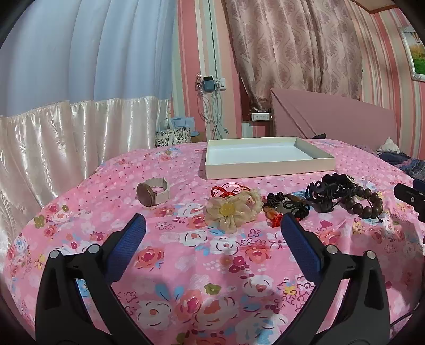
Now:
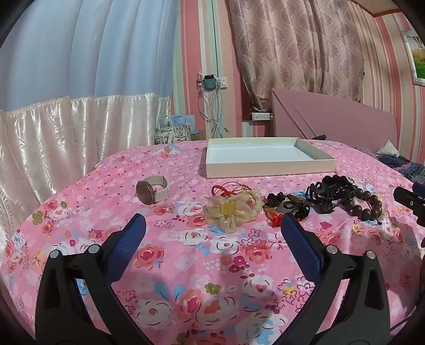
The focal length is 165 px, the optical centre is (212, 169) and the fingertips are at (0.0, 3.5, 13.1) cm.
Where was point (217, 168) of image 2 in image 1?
[217, 169]
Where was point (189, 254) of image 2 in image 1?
[189, 255]
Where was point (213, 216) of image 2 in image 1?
[212, 217]
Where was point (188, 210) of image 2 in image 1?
[188, 211]
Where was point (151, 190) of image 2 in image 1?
[151, 192]
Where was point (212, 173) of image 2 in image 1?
[212, 174]
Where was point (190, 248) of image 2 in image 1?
[190, 249]
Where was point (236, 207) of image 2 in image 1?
[236, 208]
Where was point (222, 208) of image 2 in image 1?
[222, 209]
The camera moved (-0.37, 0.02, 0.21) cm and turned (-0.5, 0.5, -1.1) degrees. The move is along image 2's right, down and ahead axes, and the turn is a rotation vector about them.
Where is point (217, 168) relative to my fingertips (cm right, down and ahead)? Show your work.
In image 1: (217, 169)
Lens distortion: small
With the camera's turn undone = (217, 169) rotated by (0.5, -0.5, 1.1) degrees = (216, 168)
Shift in x = 216 - 217 = -1 px, too small to triangulate
Estimated depth: about 34.0 cm
Right of the camera = (x - centre x) * depth / focal length = (217 - 212) * 34.0 / 165 = 1.0 cm
Down from the camera = (y - centre y) * depth / focal length = (168 - 169) * 34.0 / 165 = -0.2 cm
Offset = (right, down, depth) - fingertips = (1.0, -0.2, 34.0) - (0.0, 3.5, 13.1) = (1.0, -3.7, 20.9) cm
Between the fingers? no
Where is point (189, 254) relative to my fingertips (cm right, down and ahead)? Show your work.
In image 1: (189, 255)
Lens distortion: too large to triangulate
Estimated depth: about 16.5 cm
Right of the camera: about -2.6 cm
Down from the camera: about 9.5 cm
Offset = (right, down, depth) - fingertips = (-2.6, 9.5, 16.5) - (0.0, 3.5, 13.1) = (-2.6, 6.0, 3.4) cm
Between the fingers? no
